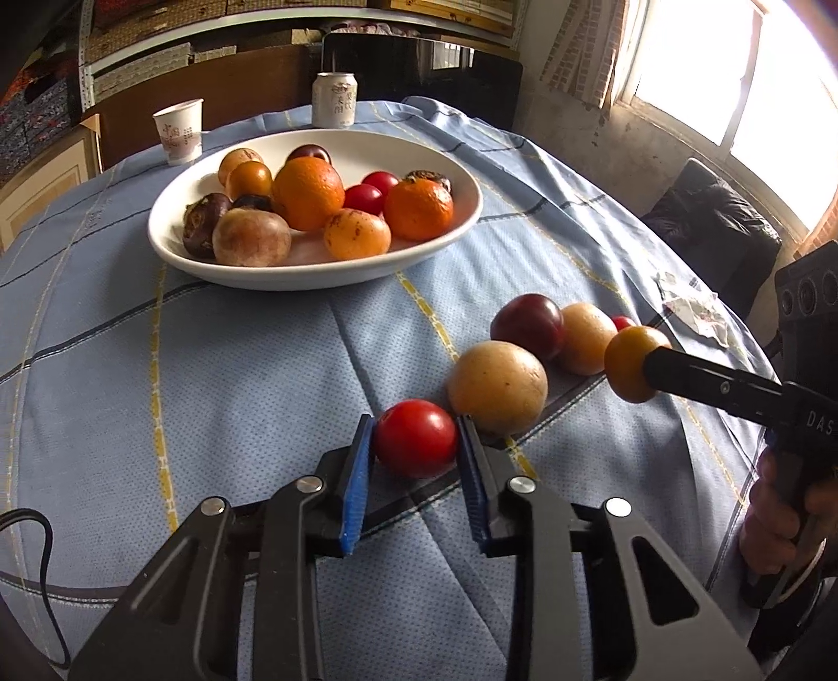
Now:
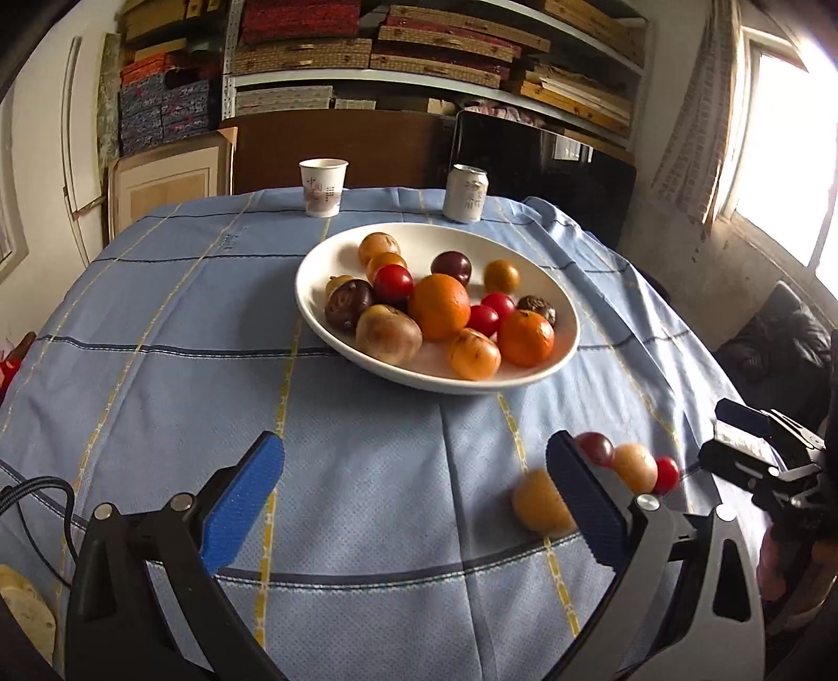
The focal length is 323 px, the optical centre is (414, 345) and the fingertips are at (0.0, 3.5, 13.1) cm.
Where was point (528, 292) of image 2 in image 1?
[414, 168]
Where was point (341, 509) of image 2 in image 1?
[240, 467]
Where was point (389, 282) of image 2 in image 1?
[241, 182]
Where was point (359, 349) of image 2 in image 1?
[217, 263]
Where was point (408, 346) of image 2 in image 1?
[272, 241]
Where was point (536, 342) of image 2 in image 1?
[431, 207]
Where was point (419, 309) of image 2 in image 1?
[281, 201]
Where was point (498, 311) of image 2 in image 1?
[380, 187]
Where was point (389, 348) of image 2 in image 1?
[250, 249]
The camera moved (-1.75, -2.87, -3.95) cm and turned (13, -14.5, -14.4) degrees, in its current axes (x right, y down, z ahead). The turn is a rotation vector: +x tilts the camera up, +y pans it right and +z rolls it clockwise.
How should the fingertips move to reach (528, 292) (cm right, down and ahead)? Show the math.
Same point in image 1: (414, 168)
Lens distortion: too large to triangulate
Depth: about 33.1 cm
Right of the camera: about 12.3 cm
Down from the camera: about -5.7 cm
Offset = (right, down, depth) - fingertips = (12.3, -5.7, 33.1) - (0.0, 3.5, 13.1) = (12.3, -9.2, 20.0) cm
If I closed now, would that point be between the fingertips? no
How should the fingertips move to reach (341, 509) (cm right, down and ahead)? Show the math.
Same point in image 1: (240, 467)
Lens distortion: too large to triangulate
Depth: about 15.7 cm
Right of the camera: about -4.0 cm
Down from the camera: about 9.0 cm
Offset = (right, down, depth) - fingertips = (-4.0, 9.0, 15.7) - (0.0, 3.5, 13.1) = (-4.0, 5.5, 2.6) cm
If I closed now, would that point be between the fingertips? no
